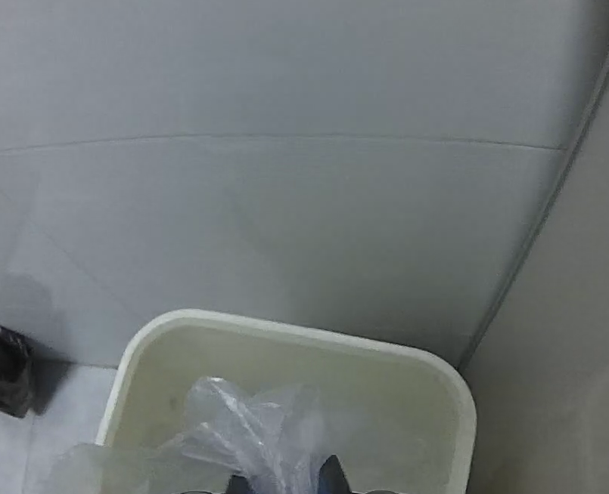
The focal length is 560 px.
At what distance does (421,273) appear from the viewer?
1.235 ft

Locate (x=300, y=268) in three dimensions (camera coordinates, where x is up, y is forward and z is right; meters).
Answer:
(-0.015, 0.392, -0.003)

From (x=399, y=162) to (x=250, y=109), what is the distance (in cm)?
7.6

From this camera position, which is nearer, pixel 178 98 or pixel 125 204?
pixel 178 98

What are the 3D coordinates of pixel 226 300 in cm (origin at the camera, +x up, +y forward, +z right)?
(-4.4, 46.8, -6.5)

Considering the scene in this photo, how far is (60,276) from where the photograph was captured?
0.46 metres

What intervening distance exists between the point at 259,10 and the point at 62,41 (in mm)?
86

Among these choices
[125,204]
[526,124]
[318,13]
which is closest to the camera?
[318,13]

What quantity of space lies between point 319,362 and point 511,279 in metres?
0.14

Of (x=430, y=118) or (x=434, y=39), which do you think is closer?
(x=434, y=39)

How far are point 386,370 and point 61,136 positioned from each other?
0.713ft

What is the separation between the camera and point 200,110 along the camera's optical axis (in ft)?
0.83

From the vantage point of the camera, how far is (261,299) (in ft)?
1.49

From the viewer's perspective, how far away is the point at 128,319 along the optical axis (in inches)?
21.76

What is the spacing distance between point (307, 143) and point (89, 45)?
11.1cm

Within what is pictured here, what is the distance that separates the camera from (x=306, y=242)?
1.172 feet

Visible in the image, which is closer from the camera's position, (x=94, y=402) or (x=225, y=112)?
(x=225, y=112)

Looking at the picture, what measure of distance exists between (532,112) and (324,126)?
0.09 meters

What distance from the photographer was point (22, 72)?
9.01 inches

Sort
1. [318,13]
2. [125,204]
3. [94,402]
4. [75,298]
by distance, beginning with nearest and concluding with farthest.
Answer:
1. [318,13]
2. [125,204]
3. [75,298]
4. [94,402]

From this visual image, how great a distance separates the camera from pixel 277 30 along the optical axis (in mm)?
205

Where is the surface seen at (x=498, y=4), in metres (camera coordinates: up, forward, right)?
(0.088, 0.179, 0.068)

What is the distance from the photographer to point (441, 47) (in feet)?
0.67
